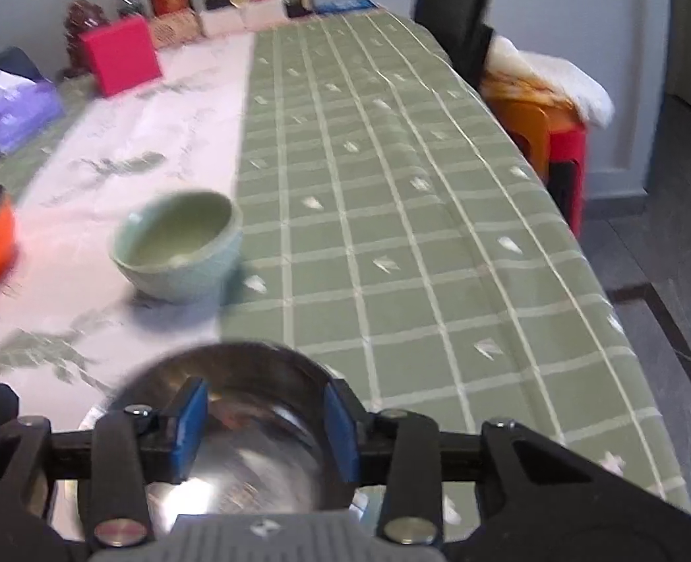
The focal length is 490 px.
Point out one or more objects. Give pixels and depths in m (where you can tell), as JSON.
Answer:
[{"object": "steel bowl", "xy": [236, 422]}, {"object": "orange stool", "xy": [539, 125], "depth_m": 0.938}]

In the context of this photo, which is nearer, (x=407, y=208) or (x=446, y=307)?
(x=446, y=307)

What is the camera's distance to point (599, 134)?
136.1cm

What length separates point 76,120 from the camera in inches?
28.11

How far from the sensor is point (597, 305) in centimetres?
31.3

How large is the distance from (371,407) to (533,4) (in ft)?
4.05

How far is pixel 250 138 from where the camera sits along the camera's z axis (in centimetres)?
55.1

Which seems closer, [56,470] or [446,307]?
[56,470]

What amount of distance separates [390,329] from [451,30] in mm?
583

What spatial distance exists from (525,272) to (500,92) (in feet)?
2.43

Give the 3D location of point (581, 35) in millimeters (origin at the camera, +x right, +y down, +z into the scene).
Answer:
(689, -666, 1150)

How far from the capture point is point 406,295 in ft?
1.12

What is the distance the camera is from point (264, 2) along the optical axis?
3.150 feet

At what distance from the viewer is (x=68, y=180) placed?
0.54 meters

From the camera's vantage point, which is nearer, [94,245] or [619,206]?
[94,245]

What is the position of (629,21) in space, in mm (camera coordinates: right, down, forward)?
(857, -726, 1114)

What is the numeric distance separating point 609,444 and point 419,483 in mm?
225

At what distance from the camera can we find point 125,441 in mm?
77
